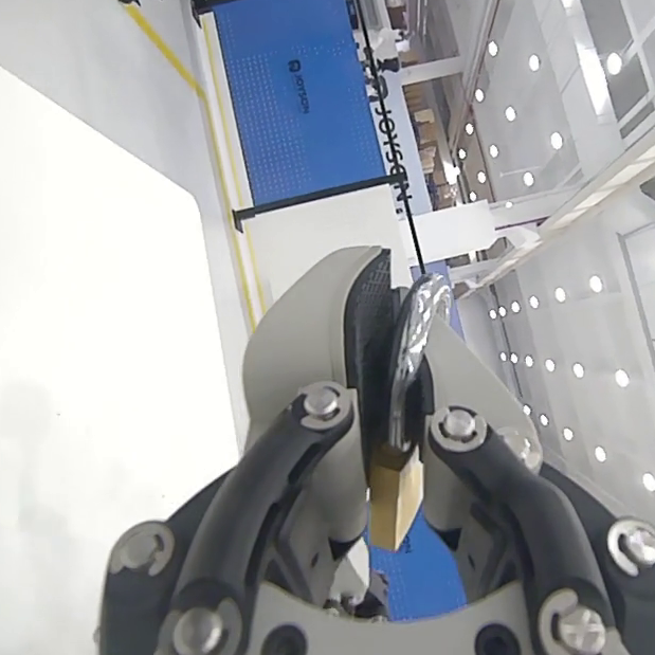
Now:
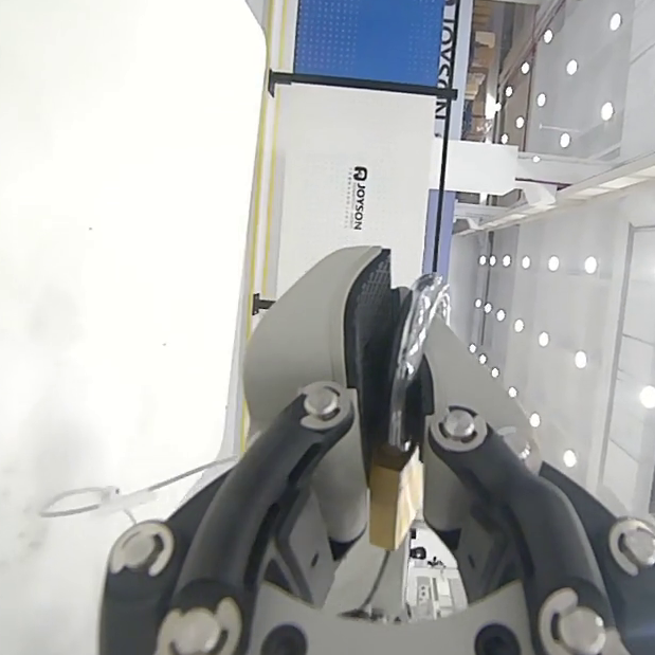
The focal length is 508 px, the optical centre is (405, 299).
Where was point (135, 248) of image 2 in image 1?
[109, 417]
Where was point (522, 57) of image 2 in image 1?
[463, 120]
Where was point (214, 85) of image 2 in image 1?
[152, 254]
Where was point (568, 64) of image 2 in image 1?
[506, 112]
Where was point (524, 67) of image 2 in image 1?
[468, 128]
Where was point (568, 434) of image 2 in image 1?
[639, 457]
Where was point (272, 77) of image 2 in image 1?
[236, 216]
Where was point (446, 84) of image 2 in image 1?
[399, 168]
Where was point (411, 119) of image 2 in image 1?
[376, 209]
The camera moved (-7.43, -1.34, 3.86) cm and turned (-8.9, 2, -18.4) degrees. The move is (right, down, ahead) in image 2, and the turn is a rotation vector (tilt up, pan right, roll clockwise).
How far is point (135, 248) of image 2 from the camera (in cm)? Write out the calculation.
In image 1: (109, 417)
Lens distortion: too large to triangulate
Estimated depth ≈ 40.9 cm
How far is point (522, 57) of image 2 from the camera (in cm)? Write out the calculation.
In image 1: (463, 120)
Lens distortion: small
With the camera's turn undone = (463, 120) rotated by (8.9, -2, 18.4) degrees = (518, 55)
Parallax in x = 518 − 522 = -4 px, too small to triangulate
Estimated depth ≈ 792.8 cm
